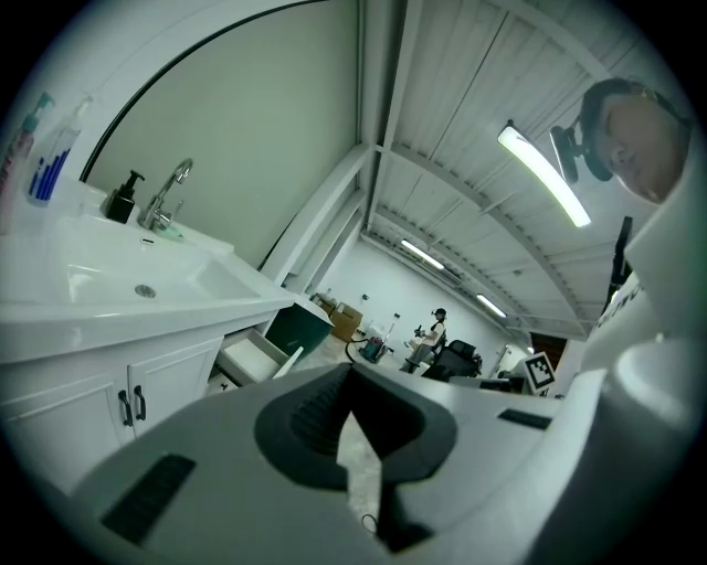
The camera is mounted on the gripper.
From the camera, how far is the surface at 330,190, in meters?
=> It's roughly 1.630 m from the lens.
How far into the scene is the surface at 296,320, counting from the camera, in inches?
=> 48.8 in or so.
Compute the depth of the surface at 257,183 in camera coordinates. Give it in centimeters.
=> It's about 91.6 cm away.
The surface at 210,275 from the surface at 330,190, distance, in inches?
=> Roughly 58.2 in.
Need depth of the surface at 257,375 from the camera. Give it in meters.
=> About 0.516 m from the camera.
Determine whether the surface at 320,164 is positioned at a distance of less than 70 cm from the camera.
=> No.
